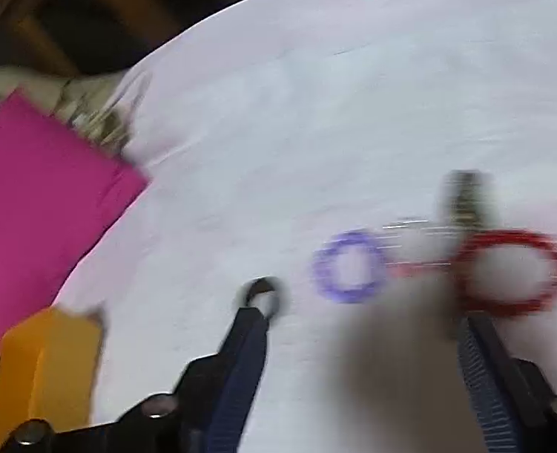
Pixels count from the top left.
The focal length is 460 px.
When you look at this picture and think about how far things are from the camera, which would you say is nearer, the point at (86,73) or the small dark clip at (467,199)?
The small dark clip at (467,199)
Check if the point at (555,360) is closer to camera than the point at (40,150). Answer yes or no.
Yes
Report the point-to-point distance between the point at (555,360) and the small dark clip at (467,199). Measure in mm.
123 millimetres
